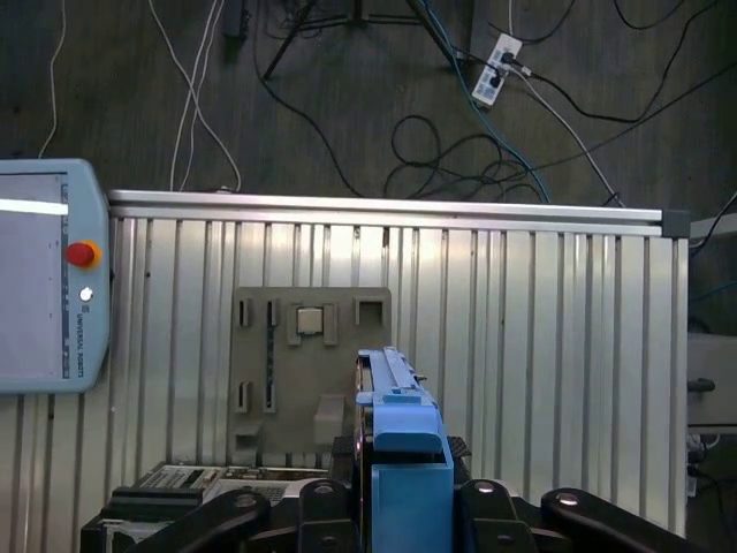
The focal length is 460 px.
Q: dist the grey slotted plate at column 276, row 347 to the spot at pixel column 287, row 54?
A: approx. 120.4 cm
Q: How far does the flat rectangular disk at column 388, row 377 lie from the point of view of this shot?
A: approx. 17.3 cm
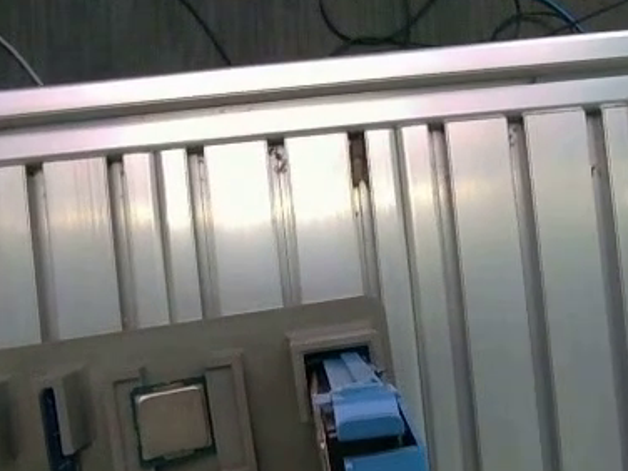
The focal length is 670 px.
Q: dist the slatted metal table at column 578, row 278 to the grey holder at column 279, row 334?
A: approx. 15.1 cm
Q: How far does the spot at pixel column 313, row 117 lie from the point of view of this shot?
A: approx. 33.0 cm
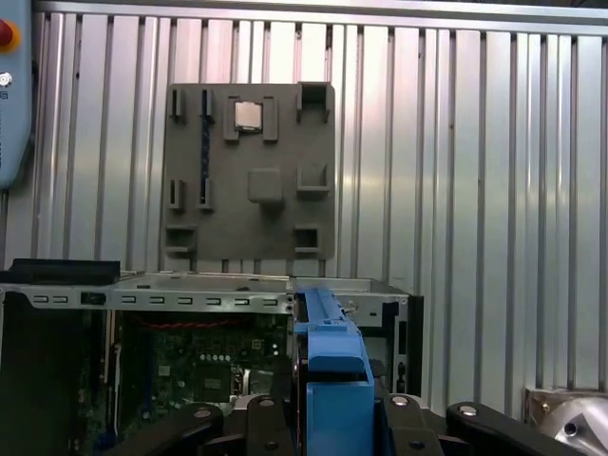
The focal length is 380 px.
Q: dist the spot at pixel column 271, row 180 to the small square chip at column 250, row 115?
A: approx. 16.8 cm
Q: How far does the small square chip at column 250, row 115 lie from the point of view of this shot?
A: approx. 45.7 cm
